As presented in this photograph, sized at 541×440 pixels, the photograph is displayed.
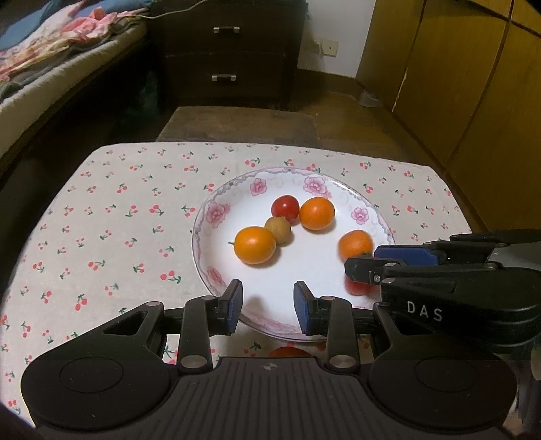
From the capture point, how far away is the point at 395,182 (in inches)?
13.44

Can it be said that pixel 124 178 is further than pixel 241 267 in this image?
Yes

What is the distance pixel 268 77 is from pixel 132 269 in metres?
0.92

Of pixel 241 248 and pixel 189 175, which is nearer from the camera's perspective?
pixel 241 248

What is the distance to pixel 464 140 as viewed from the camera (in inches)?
23.77

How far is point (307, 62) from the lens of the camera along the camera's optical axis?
117.0cm

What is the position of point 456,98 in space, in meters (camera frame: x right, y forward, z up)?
(0.628, 0.593, 0.436)

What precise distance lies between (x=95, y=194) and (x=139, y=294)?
0.538 ft

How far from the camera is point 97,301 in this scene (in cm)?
18.5

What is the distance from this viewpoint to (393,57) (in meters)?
0.87

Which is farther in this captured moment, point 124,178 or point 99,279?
point 124,178

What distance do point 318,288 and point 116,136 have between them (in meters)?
0.66

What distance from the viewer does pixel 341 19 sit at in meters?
0.96

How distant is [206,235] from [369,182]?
0.784 feet

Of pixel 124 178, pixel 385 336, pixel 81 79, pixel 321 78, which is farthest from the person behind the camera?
pixel 321 78

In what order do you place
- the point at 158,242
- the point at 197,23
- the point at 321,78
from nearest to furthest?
the point at 158,242, the point at 197,23, the point at 321,78

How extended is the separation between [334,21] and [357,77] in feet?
1.21

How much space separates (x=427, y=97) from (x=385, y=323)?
1.01m

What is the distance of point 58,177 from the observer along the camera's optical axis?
1.061 feet

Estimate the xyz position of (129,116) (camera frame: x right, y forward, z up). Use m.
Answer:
(-0.444, 0.656, 0.352)

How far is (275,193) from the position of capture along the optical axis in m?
0.28

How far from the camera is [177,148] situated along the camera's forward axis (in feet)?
1.10

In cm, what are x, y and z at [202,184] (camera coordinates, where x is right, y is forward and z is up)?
(-8.2, 30.1, 5.4)
